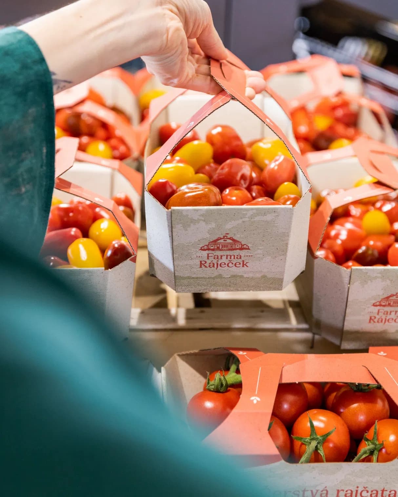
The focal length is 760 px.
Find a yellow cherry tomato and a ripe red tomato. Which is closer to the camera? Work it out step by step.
Yellow cherry tomato: at (174, 174), depth ~ 73.8 cm
Ripe red tomato: at (321, 428), depth ~ 62.7 cm
Depths: 62.7 < 73.8
Closer: ripe red tomato
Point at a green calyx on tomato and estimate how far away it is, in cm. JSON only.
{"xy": [313, 443], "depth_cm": 60.8}
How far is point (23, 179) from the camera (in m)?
0.511
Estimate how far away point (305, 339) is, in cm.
76.0
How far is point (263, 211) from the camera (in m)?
0.639
